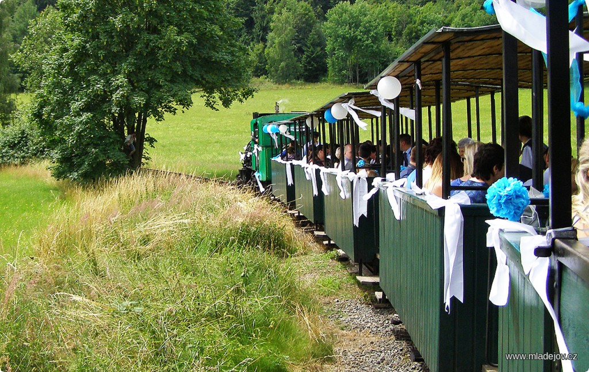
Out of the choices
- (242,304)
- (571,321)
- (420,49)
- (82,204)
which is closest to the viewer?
(571,321)

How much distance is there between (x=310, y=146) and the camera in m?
13.6

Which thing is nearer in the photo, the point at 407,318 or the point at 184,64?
the point at 407,318

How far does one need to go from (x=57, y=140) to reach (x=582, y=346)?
76.1 ft

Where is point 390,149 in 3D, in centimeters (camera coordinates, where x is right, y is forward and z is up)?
(131, 912, 49)

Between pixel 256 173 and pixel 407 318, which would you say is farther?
pixel 256 173

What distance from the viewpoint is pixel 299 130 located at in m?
15.2

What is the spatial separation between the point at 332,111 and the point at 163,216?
9.71 ft

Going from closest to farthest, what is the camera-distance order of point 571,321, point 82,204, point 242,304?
point 571,321, point 242,304, point 82,204

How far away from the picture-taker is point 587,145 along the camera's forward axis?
2959 millimetres

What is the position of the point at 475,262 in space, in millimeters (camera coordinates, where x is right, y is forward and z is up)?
(1142, 4246, -483)

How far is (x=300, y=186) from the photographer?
14.2m

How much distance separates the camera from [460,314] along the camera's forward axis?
4.36m

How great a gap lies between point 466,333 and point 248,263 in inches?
127

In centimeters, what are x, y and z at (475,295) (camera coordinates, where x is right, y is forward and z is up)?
(116, 431, -70)

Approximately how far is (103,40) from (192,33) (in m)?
3.28

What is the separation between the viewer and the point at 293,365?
5.41 meters

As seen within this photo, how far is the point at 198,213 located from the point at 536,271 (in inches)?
318

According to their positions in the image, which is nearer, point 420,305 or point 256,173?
point 420,305

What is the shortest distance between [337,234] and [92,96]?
15.0m

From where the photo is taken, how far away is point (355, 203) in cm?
820

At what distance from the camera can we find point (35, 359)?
4.95m

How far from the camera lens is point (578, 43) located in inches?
105
